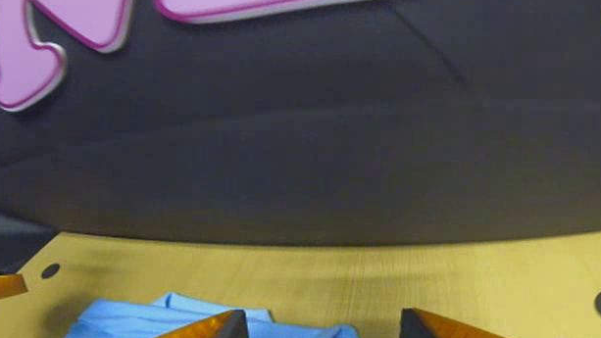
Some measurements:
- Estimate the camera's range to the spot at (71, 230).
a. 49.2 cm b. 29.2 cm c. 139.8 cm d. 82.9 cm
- a. 49.2 cm
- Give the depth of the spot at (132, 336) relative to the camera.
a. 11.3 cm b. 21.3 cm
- b. 21.3 cm
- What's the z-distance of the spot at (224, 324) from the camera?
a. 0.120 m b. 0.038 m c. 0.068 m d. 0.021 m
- a. 0.120 m
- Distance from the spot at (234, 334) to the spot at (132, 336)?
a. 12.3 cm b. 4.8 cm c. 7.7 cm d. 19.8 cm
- d. 19.8 cm
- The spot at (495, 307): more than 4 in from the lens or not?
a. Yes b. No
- a. Yes
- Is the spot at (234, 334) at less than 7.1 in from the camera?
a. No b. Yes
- b. Yes
